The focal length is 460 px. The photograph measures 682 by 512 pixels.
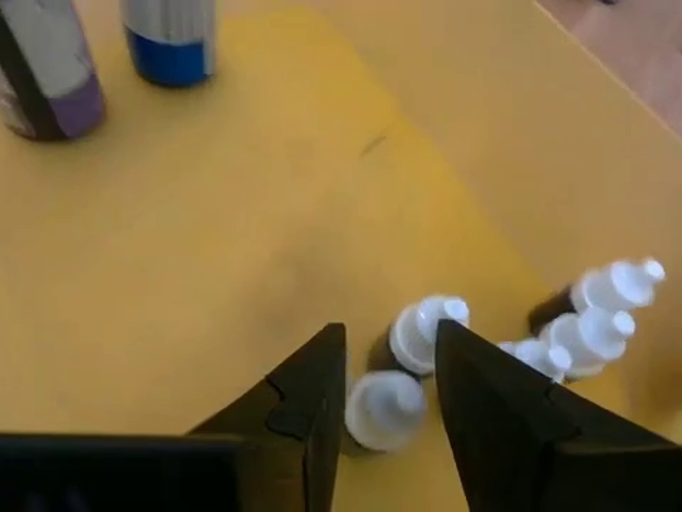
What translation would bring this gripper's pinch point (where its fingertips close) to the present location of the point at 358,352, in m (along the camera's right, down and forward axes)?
(-0.003, 0.011, 0.040)

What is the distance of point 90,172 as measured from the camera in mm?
159

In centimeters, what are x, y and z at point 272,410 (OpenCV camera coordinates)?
(-1.0, 2.2, 6.4)

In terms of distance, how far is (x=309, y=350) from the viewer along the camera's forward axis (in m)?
0.09

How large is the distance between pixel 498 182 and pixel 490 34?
2.15 inches

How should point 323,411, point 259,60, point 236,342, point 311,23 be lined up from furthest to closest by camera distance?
1. point 311,23
2. point 259,60
3. point 236,342
4. point 323,411

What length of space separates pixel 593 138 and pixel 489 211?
5.0 cm

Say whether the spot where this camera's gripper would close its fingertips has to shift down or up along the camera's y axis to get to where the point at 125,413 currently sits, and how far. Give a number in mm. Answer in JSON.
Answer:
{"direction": "down", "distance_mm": 23}

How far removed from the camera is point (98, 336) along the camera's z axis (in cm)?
13.4

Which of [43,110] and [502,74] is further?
[502,74]

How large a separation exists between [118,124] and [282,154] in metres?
0.06

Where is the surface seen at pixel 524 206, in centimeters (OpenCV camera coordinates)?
(7.1, -1.9, 17.9)

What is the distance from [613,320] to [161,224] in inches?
5.59

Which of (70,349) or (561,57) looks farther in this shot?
(561,57)

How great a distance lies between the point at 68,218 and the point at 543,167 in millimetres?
166

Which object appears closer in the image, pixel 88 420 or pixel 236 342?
pixel 88 420

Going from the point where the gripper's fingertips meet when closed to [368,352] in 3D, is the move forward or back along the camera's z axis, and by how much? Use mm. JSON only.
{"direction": "forward", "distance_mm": 42}

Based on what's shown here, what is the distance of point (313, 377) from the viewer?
0.07 meters

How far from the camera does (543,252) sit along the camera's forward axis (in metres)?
0.18

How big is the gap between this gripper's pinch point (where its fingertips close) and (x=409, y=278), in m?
0.06

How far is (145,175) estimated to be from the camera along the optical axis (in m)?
0.16

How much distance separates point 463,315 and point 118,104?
14.9 cm

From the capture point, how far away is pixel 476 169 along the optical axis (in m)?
0.19

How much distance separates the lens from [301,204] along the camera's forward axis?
0.567ft

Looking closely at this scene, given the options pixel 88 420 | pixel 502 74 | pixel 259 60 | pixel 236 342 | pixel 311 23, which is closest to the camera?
pixel 88 420

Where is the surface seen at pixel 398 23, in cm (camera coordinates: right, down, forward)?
(2.5, -10.2, 20.2)

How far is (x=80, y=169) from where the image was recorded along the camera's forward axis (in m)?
0.16
